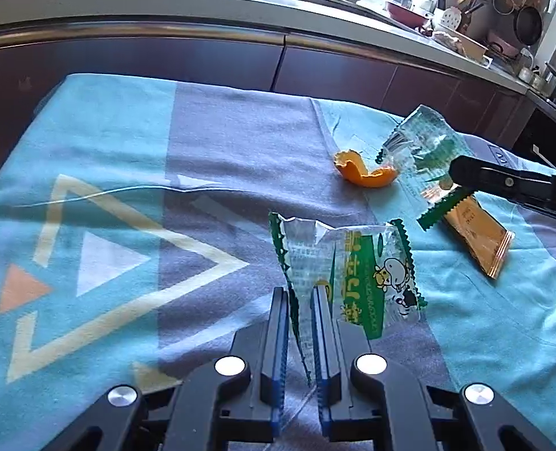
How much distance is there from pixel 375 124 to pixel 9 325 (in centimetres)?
42.8

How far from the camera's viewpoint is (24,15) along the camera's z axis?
320 mm

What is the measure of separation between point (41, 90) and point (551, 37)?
7.655ft

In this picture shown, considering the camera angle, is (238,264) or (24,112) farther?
(24,112)

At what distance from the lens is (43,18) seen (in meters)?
0.34

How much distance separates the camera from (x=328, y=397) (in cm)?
7.5

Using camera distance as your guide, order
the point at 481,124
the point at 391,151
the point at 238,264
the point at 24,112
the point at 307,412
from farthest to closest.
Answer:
the point at 481,124, the point at 24,112, the point at 391,151, the point at 238,264, the point at 307,412

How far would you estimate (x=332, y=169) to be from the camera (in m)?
0.32

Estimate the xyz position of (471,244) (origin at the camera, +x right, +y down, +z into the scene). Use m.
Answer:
(0.176, 0.019, 0.285)

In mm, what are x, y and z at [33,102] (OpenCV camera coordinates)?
(-380, -181, 420)

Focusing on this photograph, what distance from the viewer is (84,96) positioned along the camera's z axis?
0.29 meters

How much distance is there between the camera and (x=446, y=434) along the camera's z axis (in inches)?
2.53

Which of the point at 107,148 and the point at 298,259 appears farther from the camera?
the point at 107,148

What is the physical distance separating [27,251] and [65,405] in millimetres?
94

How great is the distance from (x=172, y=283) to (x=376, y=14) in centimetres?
129.0

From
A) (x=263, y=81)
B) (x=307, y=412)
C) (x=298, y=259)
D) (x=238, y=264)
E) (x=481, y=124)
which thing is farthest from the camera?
(x=481, y=124)

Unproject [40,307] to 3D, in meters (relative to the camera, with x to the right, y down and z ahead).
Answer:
(-0.124, 0.044, 0.149)

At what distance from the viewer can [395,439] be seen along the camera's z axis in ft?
0.19

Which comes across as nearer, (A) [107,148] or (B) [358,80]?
(A) [107,148]

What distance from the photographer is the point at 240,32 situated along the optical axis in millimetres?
527

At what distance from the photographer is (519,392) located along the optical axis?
18.7 centimetres

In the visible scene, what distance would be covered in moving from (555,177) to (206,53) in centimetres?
53.5

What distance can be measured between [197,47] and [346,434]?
57.1 cm
